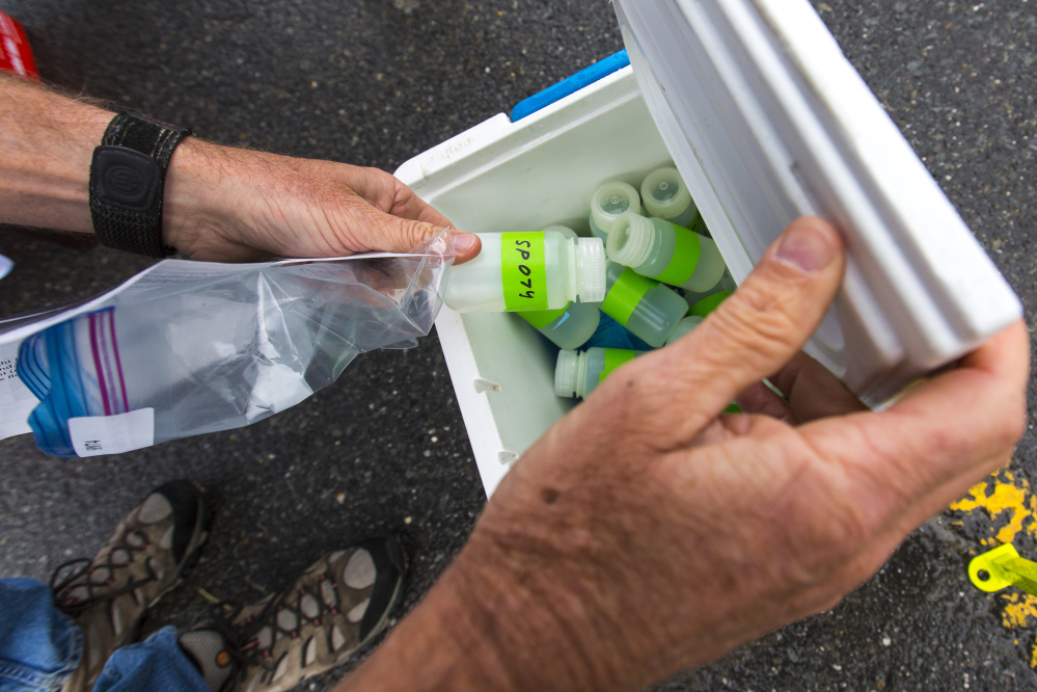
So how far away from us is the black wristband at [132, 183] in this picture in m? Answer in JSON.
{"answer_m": 0.365}
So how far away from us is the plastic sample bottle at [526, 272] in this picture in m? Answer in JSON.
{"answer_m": 0.355}
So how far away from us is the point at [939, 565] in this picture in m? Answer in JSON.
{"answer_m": 0.479}
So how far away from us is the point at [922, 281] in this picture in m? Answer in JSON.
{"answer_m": 0.187}
